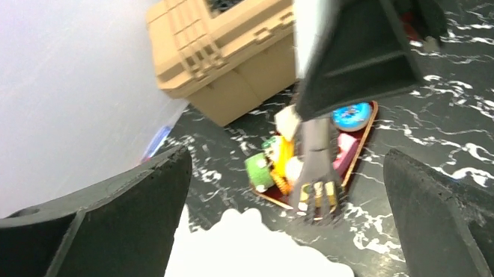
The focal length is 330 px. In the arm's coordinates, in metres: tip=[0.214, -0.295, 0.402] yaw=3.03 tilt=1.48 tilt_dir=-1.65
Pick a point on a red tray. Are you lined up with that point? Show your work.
Red tray: at (274, 195)
Going straight down, the gripper lands at: (380, 272)
Error right in the picture ≈ -0.160 m
Error up in the picture ≈ 0.127 m
Picture right, in the arm's axes = (cos(yaw), sin(yaw)) = (cos(3.03), sin(3.03)) = (-0.994, 0.111)
Picture up, in the arm's axes = (-sin(yaw), cos(yaw)) = (-0.111, -0.994)
Move = error right · picture right + error up · picture up = -0.160 · (-0.994, 0.111) + 0.127 · (-0.111, -0.994) = (0.145, -0.144) m
Goal = tip + move = (0.214, -0.295) + (0.145, -0.144) = (0.359, -0.439) m
Length of the move = √(0.145² + (-0.144)²) = 0.204 m
Lined up (within 0.02 m)? 0.204 ≥ 0.02, so no
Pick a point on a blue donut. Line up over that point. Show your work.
Blue donut: at (351, 117)
Going straight down, the gripper lands at: (380, 272)
Error right in the picture ≈ -0.010 m
Error up in the picture ≈ 0.244 m
Picture right, in the arm's axes = (cos(yaw), sin(yaw)) = (cos(3.03), sin(3.03)) = (-0.994, 0.111)
Picture up, in the arm's axes = (-sin(yaw), cos(yaw)) = (-0.111, -0.994)
Move = error right · picture right + error up · picture up = -0.010 · (-0.994, 0.111) + 0.244 · (-0.111, -0.994) = (-0.017, -0.244) m
Goal = tip + move = (0.214, -0.295) + (-0.017, -0.244) = (0.197, -0.539) m
Length of the move = √((-0.017)² + (-0.244)²) = 0.245 m
Already lined up (within 0.02 m)? 0.245 ≥ 0.02, so no
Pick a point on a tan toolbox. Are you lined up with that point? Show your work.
Tan toolbox: at (221, 24)
Going straight down, the gripper lands at: (380, 272)
Error right in the picture ≈ -0.177 m
Error up in the picture ≈ 0.346 m
Picture right, in the arm's axes = (cos(yaw), sin(yaw)) = (cos(3.03), sin(3.03)) = (-0.994, 0.111)
Picture up, in the arm's axes = (-sin(yaw), cos(yaw)) = (-0.111, -0.994)
Move = error right · picture right + error up · picture up = -0.177 · (-0.994, 0.111) + 0.346 · (-0.111, -0.994) = (0.138, -0.364) m
Goal = tip + move = (0.214, -0.295) + (0.138, -0.364) = (0.352, -0.659) m
Length of the move = √(0.138² + (-0.364)²) = 0.389 m
Lined up (within 0.02 m)? 0.389 ≥ 0.02, so no
